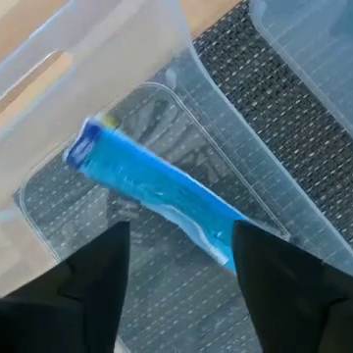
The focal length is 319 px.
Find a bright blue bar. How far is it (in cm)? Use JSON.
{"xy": [149, 191], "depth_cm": 17.7}
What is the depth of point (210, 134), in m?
0.19
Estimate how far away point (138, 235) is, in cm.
19.5
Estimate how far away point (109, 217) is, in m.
0.20
